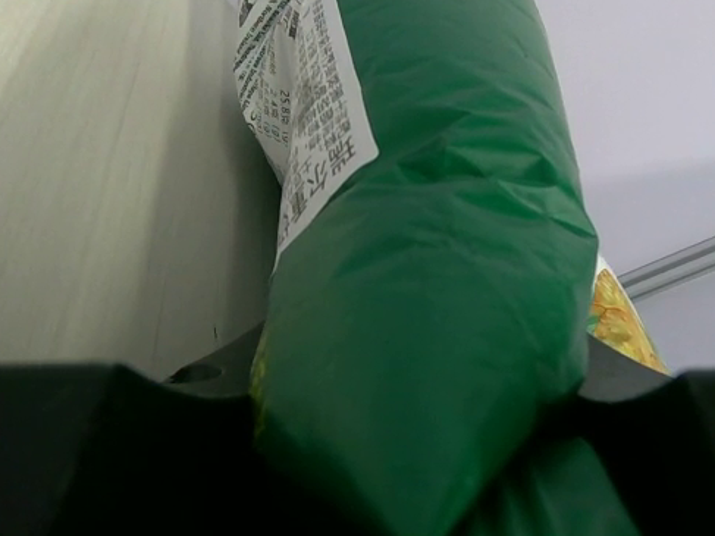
Measured horizontally, which side edge of the photo is a shorter distance from the pale board seen at (x=62, y=134): right or left?
Options: right | left
left
If the pale board seen at (x=62, y=134) were pushed sideways toward the image's nearest edge, would it go left or right?
Options: left | right
left
